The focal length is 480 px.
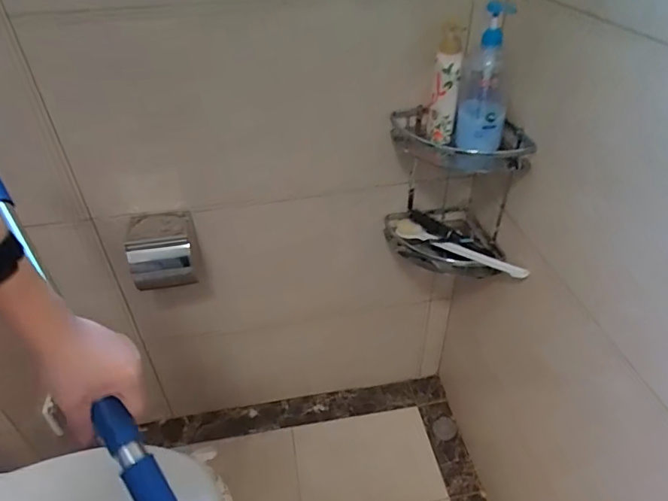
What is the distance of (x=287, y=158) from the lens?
800mm

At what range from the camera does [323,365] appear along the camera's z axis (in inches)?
52.00

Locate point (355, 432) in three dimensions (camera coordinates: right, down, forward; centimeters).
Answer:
(6.0, 51.0, 133.1)

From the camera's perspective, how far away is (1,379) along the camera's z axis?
2.932ft

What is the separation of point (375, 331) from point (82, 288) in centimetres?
73.3

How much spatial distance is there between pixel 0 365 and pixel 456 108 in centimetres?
96.3

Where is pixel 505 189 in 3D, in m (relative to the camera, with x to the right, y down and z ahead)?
(0.372, -0.133, 1.035)

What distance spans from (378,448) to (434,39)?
1038 mm

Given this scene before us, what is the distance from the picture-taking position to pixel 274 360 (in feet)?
4.17

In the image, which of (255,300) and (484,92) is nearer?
(484,92)

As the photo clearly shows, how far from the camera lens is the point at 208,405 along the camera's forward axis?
1326 mm

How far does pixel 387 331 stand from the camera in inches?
52.62

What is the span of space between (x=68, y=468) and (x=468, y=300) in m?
0.98

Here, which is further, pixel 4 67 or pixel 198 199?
pixel 198 199

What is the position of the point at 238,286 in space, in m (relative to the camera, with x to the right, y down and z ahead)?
(-0.217, 0.081, 1.084)

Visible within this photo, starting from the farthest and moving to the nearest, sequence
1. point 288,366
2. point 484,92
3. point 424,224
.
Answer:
point 288,366, point 424,224, point 484,92

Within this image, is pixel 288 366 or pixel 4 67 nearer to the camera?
pixel 4 67

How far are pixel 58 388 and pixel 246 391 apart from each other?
95.4 centimetres

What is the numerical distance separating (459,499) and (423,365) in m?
0.37

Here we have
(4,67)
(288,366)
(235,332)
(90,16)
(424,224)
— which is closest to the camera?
(90,16)

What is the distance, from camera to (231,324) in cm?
114.5

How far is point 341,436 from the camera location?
132.2 centimetres

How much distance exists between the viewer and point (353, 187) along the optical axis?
0.97 m
